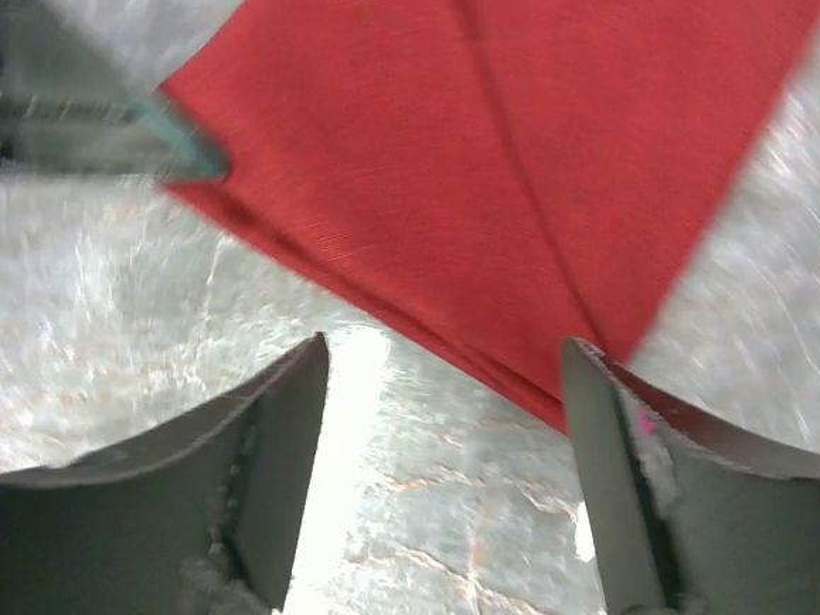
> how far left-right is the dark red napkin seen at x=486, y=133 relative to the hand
2 centimetres to the right.
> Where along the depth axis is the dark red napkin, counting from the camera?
The dark red napkin sits about 24 centimetres away.
